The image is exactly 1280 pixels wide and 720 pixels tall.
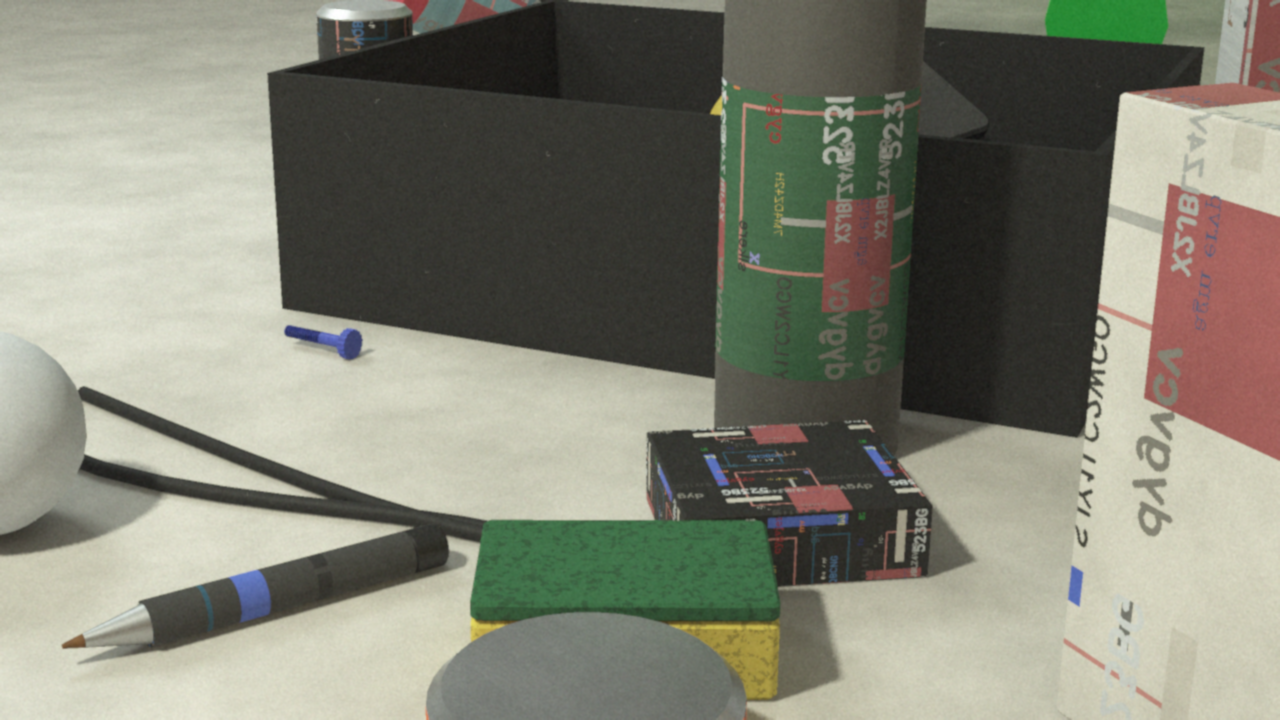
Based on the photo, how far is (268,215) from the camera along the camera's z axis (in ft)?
3.415

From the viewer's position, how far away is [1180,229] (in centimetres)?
43.3

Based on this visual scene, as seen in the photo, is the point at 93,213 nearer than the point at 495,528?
No

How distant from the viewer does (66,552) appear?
601 millimetres

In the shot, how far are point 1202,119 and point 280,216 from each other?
0.533m

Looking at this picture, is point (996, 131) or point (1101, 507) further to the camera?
point (996, 131)

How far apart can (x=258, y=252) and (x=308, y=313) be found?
0.121 m

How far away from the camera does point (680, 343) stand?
77.6 cm

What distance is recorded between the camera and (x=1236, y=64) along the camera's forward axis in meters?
0.716

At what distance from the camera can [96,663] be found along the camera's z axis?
528mm

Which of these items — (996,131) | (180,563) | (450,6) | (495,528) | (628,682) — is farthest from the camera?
(450,6)

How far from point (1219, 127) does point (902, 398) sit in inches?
13.08

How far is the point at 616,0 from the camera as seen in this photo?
197.2cm

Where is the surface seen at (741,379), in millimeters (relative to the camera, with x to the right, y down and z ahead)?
(40, 8, 671)

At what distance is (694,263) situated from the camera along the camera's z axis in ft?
2.498

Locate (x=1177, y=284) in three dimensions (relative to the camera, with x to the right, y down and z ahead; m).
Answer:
(0.138, -0.019, 0.437)

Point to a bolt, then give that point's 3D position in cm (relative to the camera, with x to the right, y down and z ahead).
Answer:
(343,342), at (-13.7, -0.8, 78.7)

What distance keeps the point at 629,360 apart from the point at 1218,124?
40.6 cm
